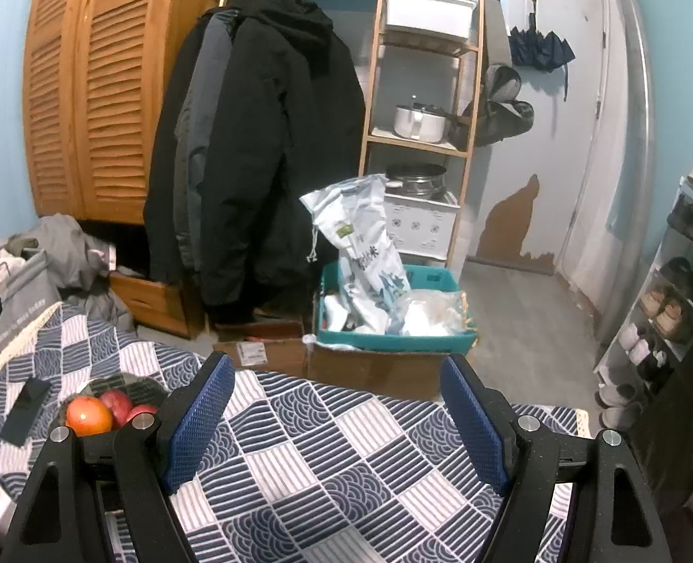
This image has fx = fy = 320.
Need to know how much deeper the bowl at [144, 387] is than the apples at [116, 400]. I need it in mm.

~63 mm.

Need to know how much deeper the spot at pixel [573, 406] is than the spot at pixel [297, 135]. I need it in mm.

~275 mm.

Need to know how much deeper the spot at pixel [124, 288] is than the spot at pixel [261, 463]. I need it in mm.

~567 mm.

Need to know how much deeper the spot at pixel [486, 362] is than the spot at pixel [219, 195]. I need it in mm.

~506 mm.

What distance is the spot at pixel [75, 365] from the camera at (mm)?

~434 mm.

